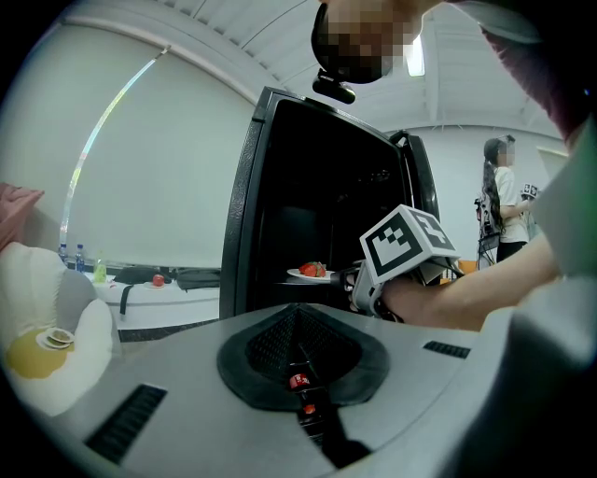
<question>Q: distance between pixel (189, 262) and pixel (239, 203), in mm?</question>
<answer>About 1138mm.</answer>
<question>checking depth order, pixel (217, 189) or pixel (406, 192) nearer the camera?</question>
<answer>Pixel (406, 192), by the look of it.</answer>
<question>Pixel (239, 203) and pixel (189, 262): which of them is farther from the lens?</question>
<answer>It would be pixel (189, 262).</answer>
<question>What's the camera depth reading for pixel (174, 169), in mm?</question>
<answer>I'd estimate 841mm.</answer>
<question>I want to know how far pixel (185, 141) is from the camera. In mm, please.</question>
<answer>871mm or so.</answer>
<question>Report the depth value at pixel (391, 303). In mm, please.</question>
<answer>Its depth is about 125mm.</answer>
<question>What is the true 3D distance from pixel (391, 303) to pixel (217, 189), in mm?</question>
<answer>roughly 1422mm</answer>
